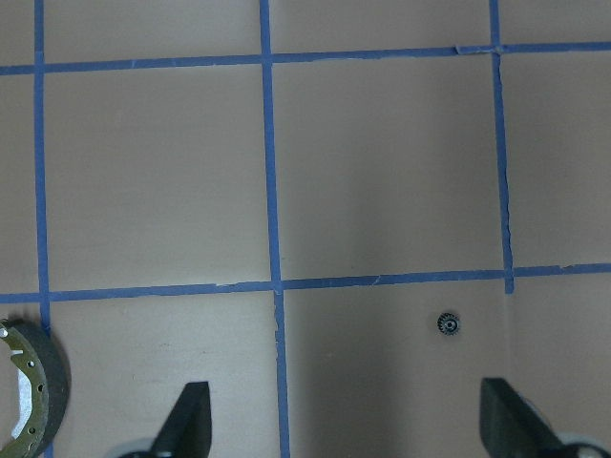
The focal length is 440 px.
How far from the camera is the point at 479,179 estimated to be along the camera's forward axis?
468mm

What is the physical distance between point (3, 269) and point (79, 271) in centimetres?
8.0

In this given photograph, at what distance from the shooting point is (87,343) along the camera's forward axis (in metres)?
0.457

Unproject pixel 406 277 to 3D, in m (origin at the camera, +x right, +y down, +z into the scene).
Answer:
(0.103, 0.049, 0.463)

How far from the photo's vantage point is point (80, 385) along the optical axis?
0.455 m

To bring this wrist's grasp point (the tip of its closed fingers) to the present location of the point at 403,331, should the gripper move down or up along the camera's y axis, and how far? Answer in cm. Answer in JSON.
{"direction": "down", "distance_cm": 4.8}

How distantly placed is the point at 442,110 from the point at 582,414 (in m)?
0.351

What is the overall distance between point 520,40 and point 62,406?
61.3 centimetres

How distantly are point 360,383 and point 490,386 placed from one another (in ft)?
1.111

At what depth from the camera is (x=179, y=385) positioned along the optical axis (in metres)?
0.456

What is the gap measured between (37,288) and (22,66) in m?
0.236

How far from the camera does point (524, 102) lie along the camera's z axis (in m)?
0.472

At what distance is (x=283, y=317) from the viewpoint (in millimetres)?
460

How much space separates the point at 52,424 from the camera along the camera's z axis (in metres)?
0.438

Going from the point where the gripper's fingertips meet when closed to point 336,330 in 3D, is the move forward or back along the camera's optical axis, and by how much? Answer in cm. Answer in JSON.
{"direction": "forward", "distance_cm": 30.0}

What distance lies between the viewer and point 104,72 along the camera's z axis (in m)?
0.468

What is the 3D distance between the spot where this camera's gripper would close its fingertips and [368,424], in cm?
33.3

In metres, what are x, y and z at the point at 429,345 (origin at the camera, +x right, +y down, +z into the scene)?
(0.126, 0.120, 0.461)

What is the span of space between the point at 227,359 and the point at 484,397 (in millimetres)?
354

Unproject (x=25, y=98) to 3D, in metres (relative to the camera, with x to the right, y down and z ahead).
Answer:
(-0.299, -0.140, 0.466)

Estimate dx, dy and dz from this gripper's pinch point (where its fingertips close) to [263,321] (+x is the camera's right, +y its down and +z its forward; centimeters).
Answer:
(-5.9, 3.6, 30.0)

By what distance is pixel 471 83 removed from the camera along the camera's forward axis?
0.472m
